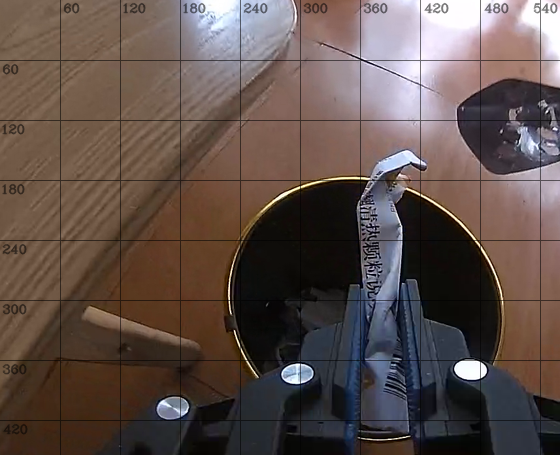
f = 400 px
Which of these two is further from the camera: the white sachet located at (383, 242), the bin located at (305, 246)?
the bin
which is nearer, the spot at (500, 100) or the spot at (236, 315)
the spot at (500, 100)
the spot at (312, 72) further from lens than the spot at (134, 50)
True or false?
true
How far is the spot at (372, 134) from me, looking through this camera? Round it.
0.78 meters
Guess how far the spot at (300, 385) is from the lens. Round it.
0.08 meters
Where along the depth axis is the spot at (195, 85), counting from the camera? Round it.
0.16 meters
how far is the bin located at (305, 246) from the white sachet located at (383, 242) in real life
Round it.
0.32 meters
